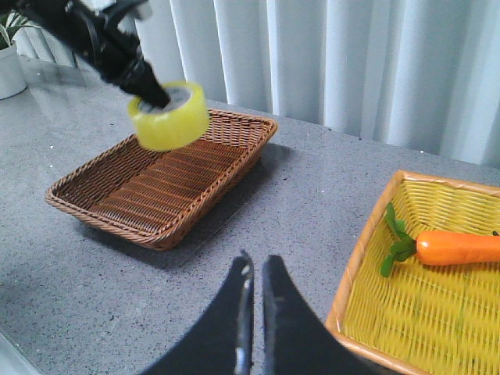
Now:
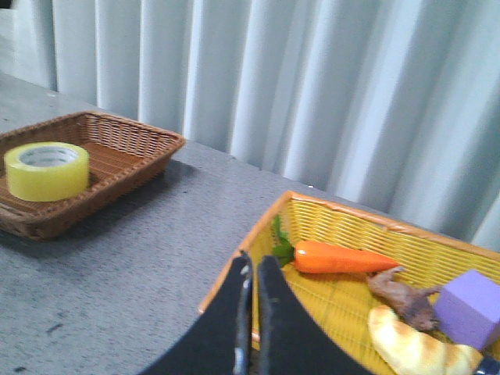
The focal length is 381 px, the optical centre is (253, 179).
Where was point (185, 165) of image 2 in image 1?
[279, 146]
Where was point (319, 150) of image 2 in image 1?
[428, 109]
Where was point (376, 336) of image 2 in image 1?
out of view
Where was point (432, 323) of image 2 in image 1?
out of view
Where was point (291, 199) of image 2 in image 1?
[404, 180]
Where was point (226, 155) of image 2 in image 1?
[320, 127]
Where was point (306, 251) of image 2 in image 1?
[430, 244]
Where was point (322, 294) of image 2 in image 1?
[454, 290]
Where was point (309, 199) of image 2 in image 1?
[425, 178]
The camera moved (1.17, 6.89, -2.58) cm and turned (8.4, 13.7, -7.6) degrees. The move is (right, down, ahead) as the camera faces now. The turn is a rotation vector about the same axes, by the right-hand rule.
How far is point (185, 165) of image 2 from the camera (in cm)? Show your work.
Same point in image 1: (279, 146)
Lens distortion: small
Without the rotation = (279, 146) rotated by (-8.4, -13.7, 7.6) degrees = (188, 200)
Disparity in y = 200 − 165 = 35 px
Pixels from centre = 200 − 179 = 21 px
Depth = (focal length × move down − pixels from centre × move ahead) ÷ disparity = (381 × 6.89 − 21 × (-2.58)) ÷ 35 = (2625.09 − (-54.18)) ÷ 35 = 2679.27 ÷ 35 = 76.6 cm
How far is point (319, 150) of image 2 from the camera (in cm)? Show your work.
Same point in image 1: (428, 109)
Lens distortion: small
Without the rotation = (428, 109) rotated by (-8.4, -13.7, 7.6) degrees = (329, 185)
Disparity in y = 185 − 150 = 35 px
Pixels from centre = 185 − 179 = 6 px
Depth = (focal length × move down − pixels from centre × move ahead) ÷ disparity = (381 × 6.89 − 6 × (-2.58)) ÷ 35 = (2625.09 − (-15.48)) ÷ 35 = 2640.57 ÷ 35 = 75.4 cm
